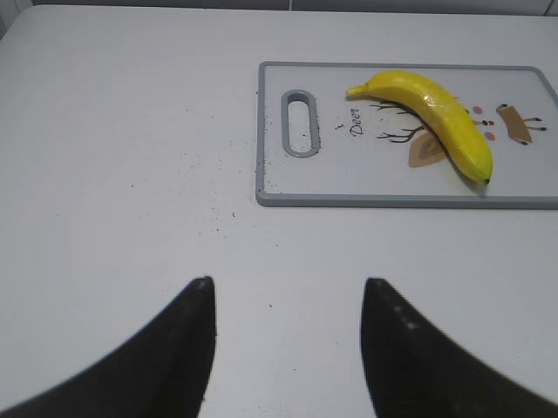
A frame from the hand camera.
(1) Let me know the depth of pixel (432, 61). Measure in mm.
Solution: Looks like 566 mm.
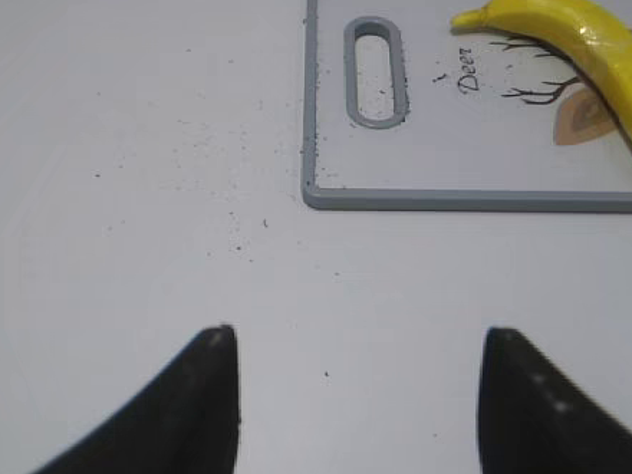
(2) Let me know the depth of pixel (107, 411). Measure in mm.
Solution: Looks like 341 mm.
